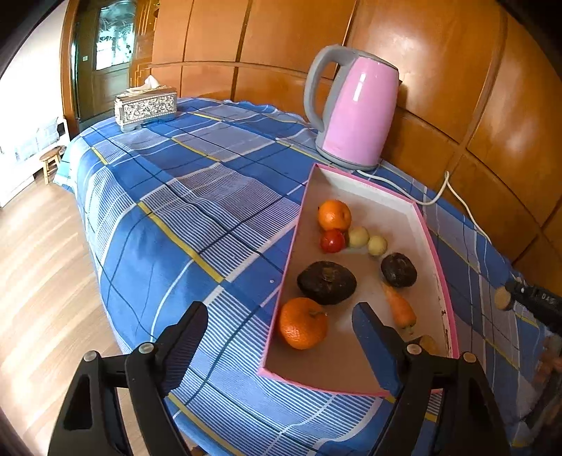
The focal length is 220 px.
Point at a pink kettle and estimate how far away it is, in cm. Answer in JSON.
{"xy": [354, 115], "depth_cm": 32.7}
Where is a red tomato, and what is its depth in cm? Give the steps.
Pixel: (332, 241)
Opposite edges: (320, 244), (345, 239)
Size in the image = sqrt((345 - 320)**2 + (244 - 239)**2) = 25 px
Real size ~ 2.7 cm
Distance from the camera = focal length * real size / size in the image = 220 * 2.7 / 25 = 23.8 cm
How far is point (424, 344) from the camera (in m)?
0.143
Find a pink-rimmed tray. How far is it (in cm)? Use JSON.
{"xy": [435, 259], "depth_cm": 22.3}
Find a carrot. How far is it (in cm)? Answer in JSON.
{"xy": [400, 308], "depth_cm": 18.0}
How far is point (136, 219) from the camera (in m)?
0.216
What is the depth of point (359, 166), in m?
0.394
